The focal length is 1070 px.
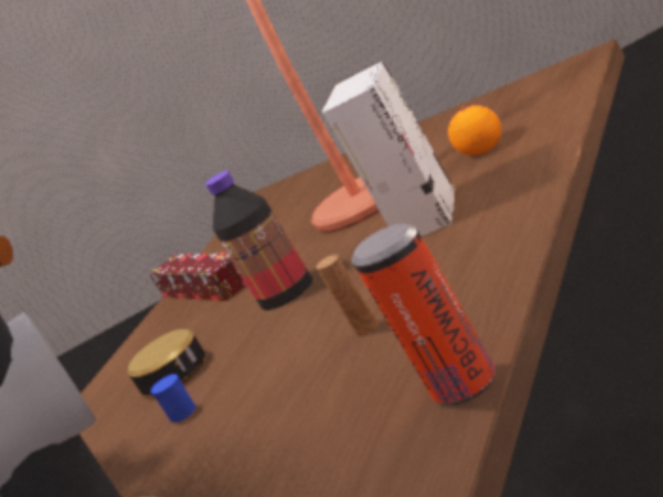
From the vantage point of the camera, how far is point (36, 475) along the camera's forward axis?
2.475 ft

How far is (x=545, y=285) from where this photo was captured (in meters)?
0.953

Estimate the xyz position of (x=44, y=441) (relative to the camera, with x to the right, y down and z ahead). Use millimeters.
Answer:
(-205, 139, 752)

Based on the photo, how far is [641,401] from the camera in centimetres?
238.1

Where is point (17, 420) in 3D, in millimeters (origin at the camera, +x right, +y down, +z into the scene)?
(-219, 122, 733)

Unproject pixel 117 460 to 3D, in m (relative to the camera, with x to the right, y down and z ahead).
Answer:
(-0.211, 0.211, 1.051)

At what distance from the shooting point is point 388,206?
116.7 cm

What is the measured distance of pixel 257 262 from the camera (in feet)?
3.893

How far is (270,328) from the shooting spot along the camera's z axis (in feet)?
3.813

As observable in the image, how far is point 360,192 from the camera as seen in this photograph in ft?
4.499

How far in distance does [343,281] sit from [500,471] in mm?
289

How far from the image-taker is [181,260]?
4.716 feet

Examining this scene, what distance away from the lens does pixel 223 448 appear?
37.63 inches
